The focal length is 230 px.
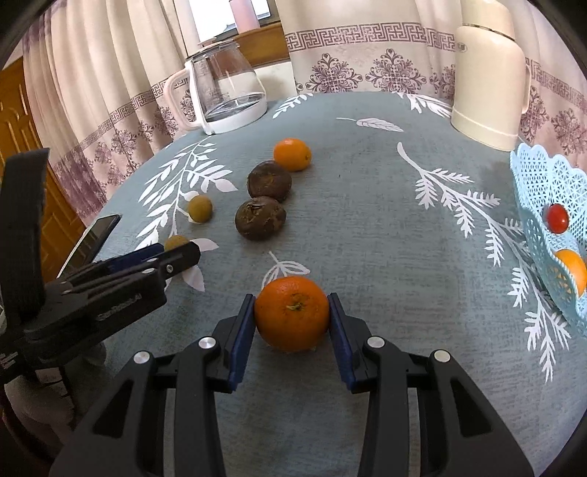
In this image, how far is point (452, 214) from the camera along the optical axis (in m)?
0.15

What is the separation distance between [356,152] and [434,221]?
12.5cm

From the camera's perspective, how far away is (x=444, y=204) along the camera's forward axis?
0.16 metres

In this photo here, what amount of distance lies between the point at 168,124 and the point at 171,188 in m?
0.52

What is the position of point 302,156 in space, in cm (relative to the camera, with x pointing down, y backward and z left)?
(-8.7, -22.0, -1.1)

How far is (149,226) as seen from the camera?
0.23 m

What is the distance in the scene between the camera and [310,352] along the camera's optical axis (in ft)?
0.37

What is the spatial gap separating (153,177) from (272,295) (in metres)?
0.34

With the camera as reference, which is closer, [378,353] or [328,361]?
[378,353]

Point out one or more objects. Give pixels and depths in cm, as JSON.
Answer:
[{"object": "round orange tangerine", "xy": [291, 313], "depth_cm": 9.7}]

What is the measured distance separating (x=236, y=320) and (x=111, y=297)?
6.0 centimetres

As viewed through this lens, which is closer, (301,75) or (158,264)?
(158,264)

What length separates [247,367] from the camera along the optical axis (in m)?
0.11

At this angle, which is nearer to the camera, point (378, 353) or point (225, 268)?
point (378, 353)

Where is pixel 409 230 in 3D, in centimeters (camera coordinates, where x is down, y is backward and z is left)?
(-0.9, -15.0, -8.7)

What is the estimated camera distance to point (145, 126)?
1.946 ft

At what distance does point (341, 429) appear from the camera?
0.262ft

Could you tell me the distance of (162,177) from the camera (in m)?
0.31
